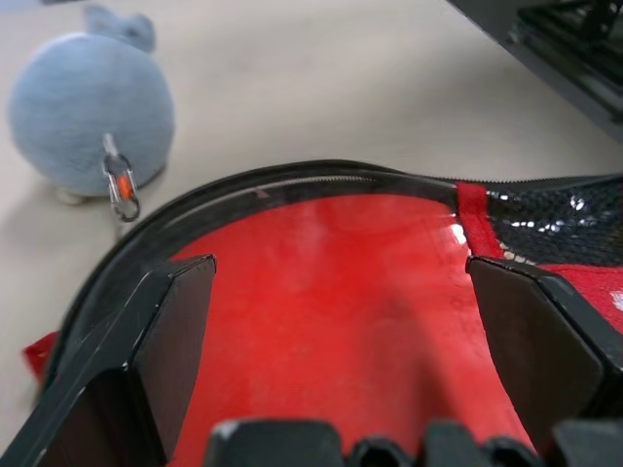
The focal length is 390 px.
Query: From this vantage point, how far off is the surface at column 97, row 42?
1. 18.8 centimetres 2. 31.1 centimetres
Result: 1
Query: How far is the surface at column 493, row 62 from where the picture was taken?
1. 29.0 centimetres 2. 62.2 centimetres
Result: 1
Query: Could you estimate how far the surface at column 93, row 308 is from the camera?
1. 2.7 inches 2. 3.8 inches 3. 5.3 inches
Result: 3
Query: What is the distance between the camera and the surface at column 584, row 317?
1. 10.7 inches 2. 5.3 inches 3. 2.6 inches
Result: 3
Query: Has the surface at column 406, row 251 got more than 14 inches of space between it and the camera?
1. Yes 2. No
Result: 2
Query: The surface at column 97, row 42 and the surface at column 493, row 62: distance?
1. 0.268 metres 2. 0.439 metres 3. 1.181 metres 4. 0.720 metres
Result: 1
